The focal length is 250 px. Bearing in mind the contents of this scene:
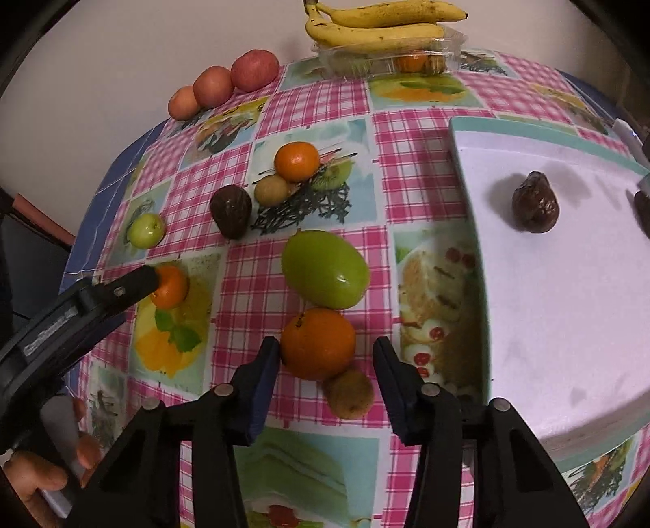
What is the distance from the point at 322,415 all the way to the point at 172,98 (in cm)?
50.6

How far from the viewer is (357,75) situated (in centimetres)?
22.1

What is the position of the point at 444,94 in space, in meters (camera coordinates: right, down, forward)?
(0.120, -0.184, 0.176)

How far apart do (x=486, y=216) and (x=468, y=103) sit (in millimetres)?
136

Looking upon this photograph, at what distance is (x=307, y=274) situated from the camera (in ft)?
0.398

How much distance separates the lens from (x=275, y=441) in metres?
0.124

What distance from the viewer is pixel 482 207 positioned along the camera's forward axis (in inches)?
5.20

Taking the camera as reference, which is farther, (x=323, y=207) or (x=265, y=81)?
(x=265, y=81)

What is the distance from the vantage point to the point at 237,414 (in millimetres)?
67

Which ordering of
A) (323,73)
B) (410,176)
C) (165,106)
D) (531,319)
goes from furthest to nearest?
(165,106) > (323,73) > (410,176) > (531,319)

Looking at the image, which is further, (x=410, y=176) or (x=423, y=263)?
(x=410, y=176)

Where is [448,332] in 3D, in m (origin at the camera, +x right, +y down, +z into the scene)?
(0.067, 0.029, 0.121)

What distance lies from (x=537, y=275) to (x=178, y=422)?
0.188m

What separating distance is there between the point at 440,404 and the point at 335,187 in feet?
0.508

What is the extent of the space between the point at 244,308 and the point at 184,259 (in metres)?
0.086

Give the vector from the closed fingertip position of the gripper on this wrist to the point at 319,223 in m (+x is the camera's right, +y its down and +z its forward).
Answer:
(-0.004, -0.074, 0.037)

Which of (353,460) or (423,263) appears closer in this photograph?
(353,460)

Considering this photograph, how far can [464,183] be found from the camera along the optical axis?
0.374 feet

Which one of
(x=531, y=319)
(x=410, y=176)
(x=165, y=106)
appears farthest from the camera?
(x=165, y=106)

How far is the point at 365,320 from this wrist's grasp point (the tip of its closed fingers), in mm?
27

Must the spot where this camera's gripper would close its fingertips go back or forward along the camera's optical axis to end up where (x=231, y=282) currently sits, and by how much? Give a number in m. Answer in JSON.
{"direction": "forward", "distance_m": 0.042}

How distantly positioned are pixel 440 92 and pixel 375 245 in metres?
0.191

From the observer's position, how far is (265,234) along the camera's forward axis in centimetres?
17.7

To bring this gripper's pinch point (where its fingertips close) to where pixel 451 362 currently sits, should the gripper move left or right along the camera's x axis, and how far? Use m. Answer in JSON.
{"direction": "right", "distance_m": 0.067}

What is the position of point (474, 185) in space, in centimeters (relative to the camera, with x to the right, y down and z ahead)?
(10.2, -6.3, 13.8)

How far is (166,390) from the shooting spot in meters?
0.156

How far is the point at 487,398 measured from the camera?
0.080 m
